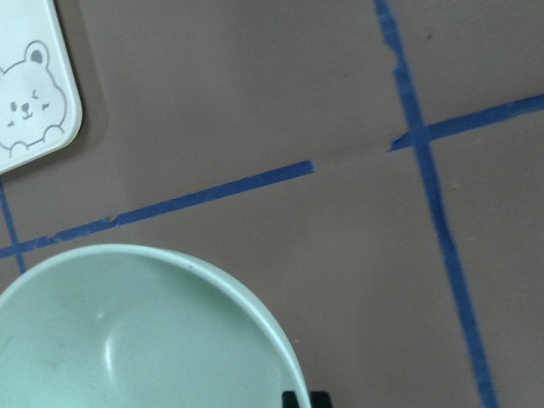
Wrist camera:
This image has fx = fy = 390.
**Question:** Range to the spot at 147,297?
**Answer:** 7.5 inches

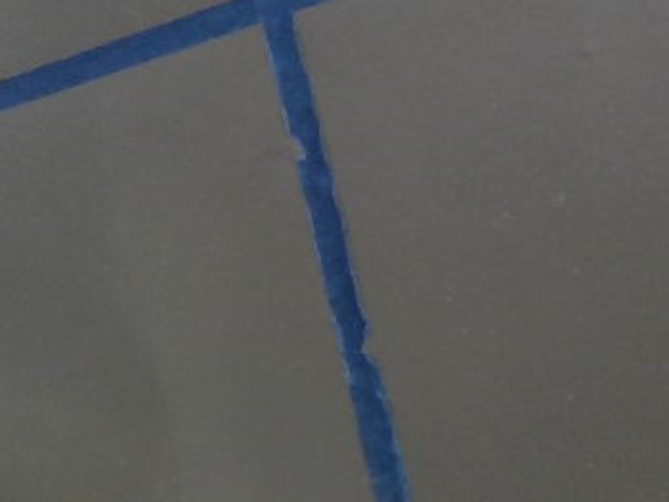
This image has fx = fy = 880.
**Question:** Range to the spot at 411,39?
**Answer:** 9.6 inches

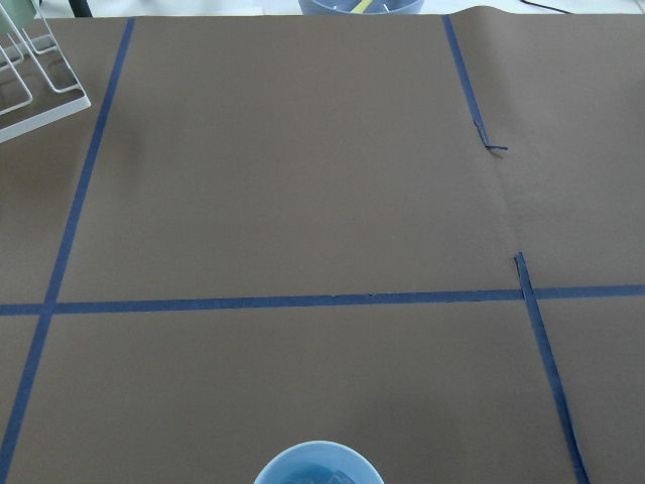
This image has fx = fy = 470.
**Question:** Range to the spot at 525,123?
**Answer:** 19.9 inches

